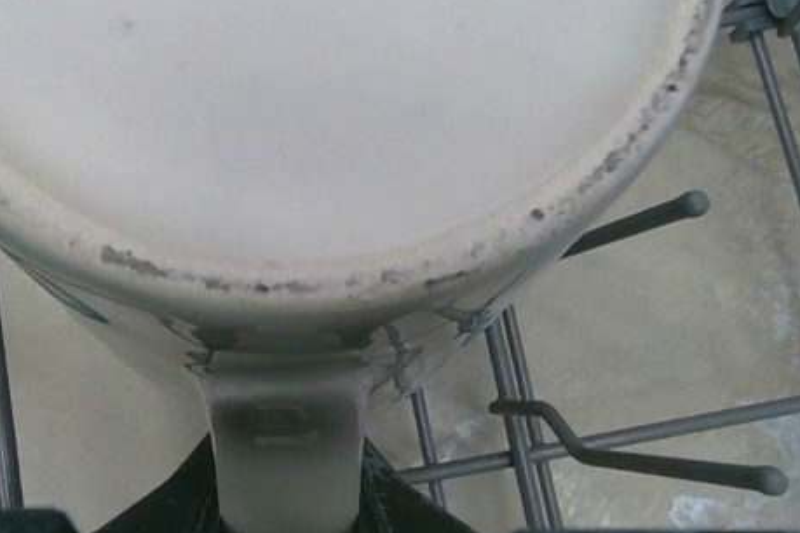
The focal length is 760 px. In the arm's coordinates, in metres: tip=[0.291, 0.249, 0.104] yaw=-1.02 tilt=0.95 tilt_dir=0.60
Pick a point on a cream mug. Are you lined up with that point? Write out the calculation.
Cream mug: pixel (283, 51)
Going straight down, the gripper lands at: (290, 438)
Error right in the picture ~ 0.005 m
Error up in the picture ~ 0.033 m
Picture right, in the arm's axes = (cos(yaw), sin(yaw)) = (cos(-1.02), sin(-1.02)) = (0.523, -0.852)
Picture up, in the arm's axes = (-sin(yaw), cos(yaw)) = (0.852, 0.523)
Move = error right * picture right + error up * picture up = 0.005 * (0.523, -0.852) + 0.033 * (0.852, 0.523) = (0.031, 0.013) m
Goal = tip + move = (0.291, 0.249) + (0.031, 0.013) = (0.322, 0.262) m
Distance to move = sqrt(0.031**2 + 0.013**2) = 0.034 m
Lined up (within 0.02 m)? 0.034 >= 0.02, so no
